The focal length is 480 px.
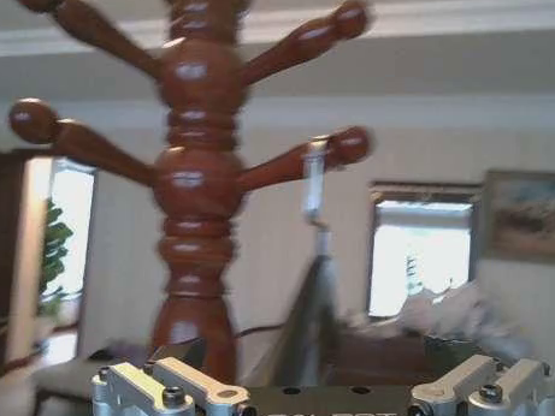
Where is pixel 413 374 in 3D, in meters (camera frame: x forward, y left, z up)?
(2.644, -0.780, -0.957)

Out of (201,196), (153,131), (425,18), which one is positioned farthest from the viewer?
(153,131)

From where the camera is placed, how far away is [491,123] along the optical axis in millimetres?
3228

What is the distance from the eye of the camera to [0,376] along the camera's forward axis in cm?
413.0

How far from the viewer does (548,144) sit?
10.187 ft

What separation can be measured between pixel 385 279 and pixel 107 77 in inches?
96.43

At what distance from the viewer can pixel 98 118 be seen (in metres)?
4.127

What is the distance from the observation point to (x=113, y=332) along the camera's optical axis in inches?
151.39

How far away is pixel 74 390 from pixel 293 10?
2710 mm

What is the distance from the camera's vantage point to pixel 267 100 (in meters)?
3.701

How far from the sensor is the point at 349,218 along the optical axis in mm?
3424

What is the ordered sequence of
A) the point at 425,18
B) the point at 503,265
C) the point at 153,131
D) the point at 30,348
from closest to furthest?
the point at 425,18 → the point at 503,265 → the point at 153,131 → the point at 30,348

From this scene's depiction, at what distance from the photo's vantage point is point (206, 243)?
405 mm

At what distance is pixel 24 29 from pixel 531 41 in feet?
9.790

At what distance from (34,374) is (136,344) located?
0.708 m

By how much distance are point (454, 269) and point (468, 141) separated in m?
0.894

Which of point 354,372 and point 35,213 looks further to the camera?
point 35,213

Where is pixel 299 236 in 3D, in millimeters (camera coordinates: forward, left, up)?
(3520, -161, -213)

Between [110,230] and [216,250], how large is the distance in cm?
381.5

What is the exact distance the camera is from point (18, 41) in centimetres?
318.0

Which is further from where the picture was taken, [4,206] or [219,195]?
[4,206]

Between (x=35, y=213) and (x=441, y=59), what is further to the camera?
(x=35, y=213)

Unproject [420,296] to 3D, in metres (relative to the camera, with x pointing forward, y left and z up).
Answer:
(2.957, -0.909, -0.563)
